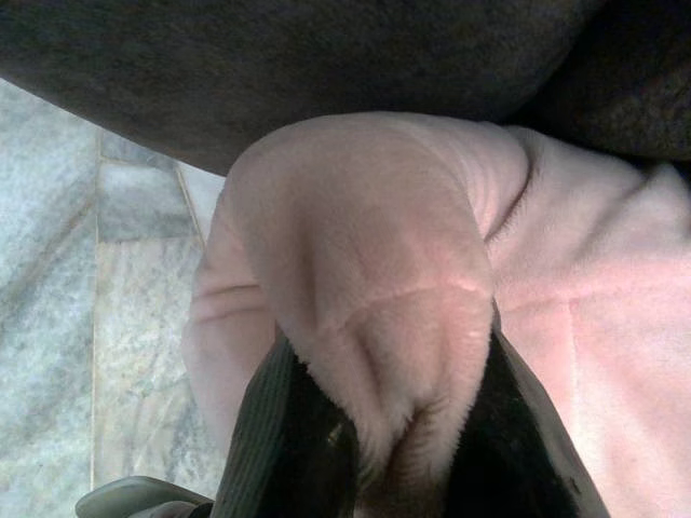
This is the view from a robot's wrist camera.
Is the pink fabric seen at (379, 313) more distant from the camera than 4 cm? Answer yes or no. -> yes
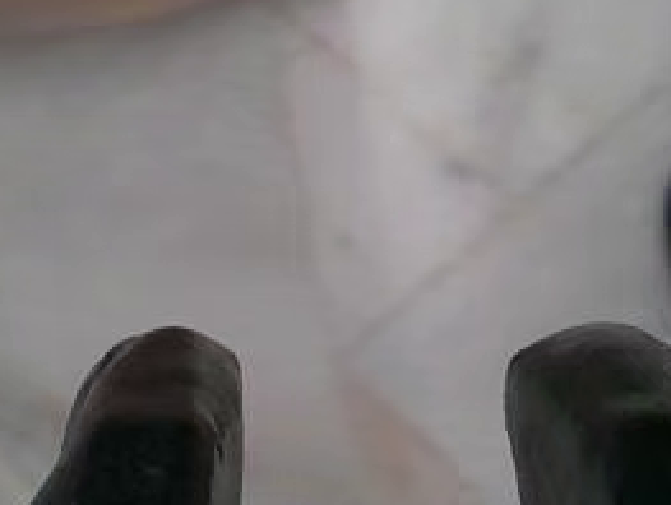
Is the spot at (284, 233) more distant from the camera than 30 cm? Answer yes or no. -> yes
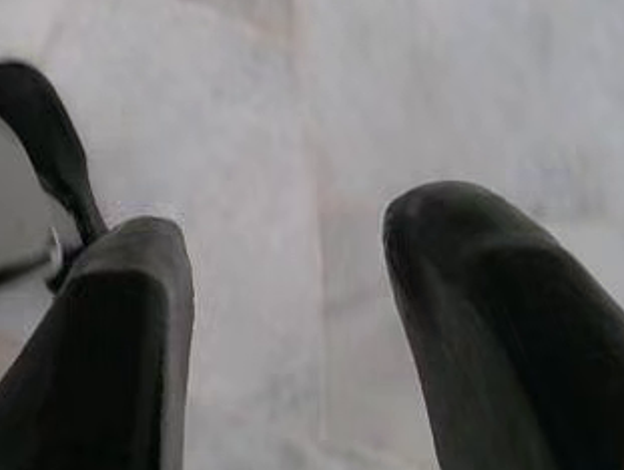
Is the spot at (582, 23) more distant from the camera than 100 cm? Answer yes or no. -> no
